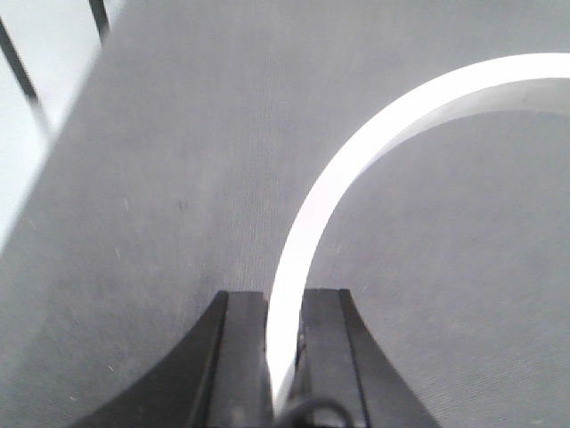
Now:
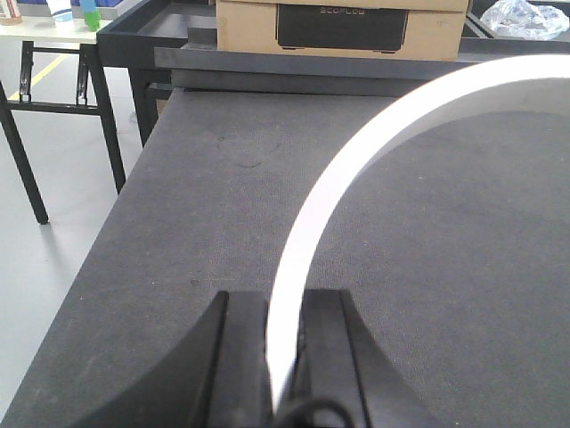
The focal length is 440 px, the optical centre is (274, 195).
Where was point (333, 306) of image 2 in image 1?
on the gripper
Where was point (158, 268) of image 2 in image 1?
[134, 185]
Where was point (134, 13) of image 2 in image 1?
out of view
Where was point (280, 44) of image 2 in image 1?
out of view
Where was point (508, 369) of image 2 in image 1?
out of view
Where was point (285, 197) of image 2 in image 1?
[305, 82]
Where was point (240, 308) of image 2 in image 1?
on the gripper
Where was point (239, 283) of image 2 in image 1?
[243, 206]
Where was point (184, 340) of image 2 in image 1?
on the gripper
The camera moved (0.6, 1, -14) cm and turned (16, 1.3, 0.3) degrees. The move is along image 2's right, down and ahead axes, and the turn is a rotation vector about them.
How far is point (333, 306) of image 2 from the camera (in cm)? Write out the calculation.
Match in image 1: it moves with the camera, so can't triangulate
Depth by eye ≈ 9.6 cm
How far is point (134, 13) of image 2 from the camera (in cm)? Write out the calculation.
Match in image 1: out of view, so can't triangulate
Depth by eye ≈ 132.3 cm
